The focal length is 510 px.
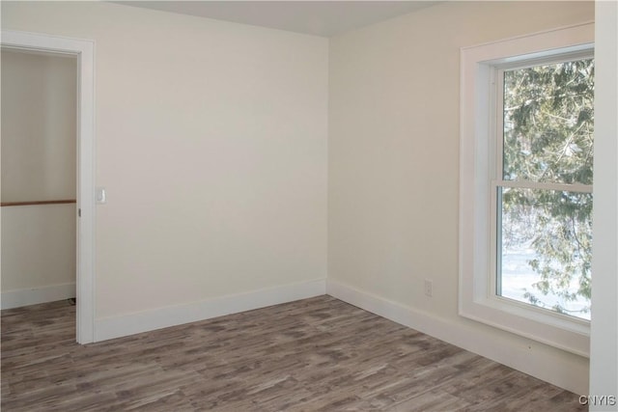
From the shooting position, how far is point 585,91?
2910mm

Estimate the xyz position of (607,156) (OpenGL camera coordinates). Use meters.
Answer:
(1.28, 0.21, -2.16)

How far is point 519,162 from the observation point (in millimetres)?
3283

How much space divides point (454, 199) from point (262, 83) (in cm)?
188

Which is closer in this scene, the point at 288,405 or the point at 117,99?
the point at 288,405

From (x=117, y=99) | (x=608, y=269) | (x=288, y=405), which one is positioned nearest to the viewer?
(x=608, y=269)

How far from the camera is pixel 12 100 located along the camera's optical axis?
462cm

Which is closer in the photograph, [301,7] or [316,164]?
[301,7]

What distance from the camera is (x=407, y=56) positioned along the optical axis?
12.6ft

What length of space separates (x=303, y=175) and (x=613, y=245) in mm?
2825

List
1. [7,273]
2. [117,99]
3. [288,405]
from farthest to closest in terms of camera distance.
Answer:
1. [7,273]
2. [117,99]
3. [288,405]

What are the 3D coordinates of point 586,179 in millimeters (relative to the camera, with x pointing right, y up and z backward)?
(1591, 149, -2900)

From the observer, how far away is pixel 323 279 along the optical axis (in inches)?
189

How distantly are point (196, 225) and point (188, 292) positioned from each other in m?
0.54

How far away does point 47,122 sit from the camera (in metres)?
4.77

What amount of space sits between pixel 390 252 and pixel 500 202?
101cm

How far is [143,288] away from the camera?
12.6 ft

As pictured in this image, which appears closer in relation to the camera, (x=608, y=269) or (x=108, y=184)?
(x=608, y=269)

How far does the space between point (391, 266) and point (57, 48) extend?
2901 mm

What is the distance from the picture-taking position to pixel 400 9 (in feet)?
12.1

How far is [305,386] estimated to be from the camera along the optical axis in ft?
9.65

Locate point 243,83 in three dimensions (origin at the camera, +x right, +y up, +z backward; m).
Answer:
(-0.54, 1.01, -4.18)

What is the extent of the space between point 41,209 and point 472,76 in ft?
12.5
